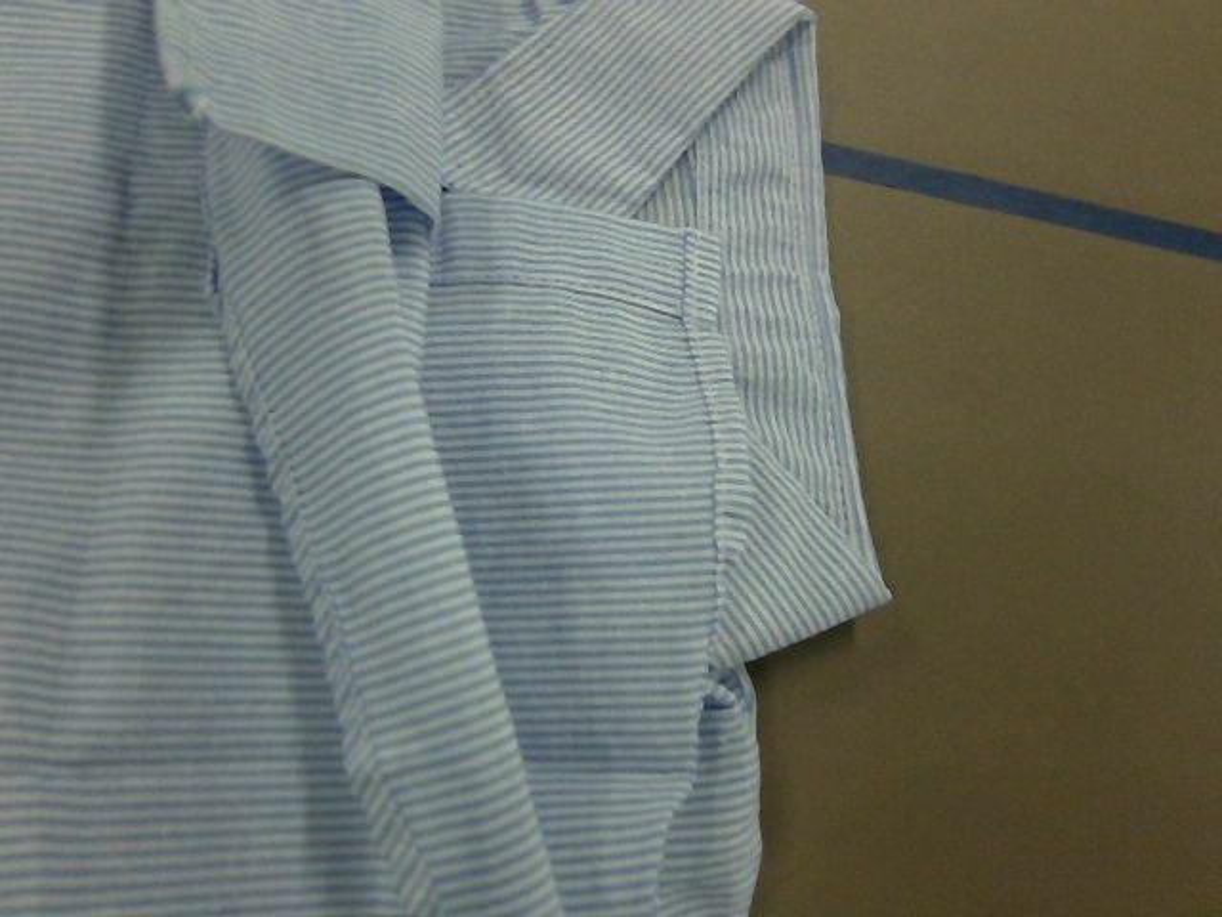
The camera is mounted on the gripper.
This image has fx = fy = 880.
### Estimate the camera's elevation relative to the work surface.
about 0.190 m

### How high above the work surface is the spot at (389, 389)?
about 0.022 m

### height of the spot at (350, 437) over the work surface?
about 0.019 m

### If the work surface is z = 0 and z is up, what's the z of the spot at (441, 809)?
about 0.016 m

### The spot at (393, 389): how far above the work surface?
about 0.022 m

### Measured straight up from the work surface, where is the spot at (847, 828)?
about 0.000 m

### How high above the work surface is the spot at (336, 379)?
about 0.019 m

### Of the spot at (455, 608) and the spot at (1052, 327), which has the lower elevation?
the spot at (1052, 327)

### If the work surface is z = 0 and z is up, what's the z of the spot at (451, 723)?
about 0.020 m

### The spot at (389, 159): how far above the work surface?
about 0.021 m

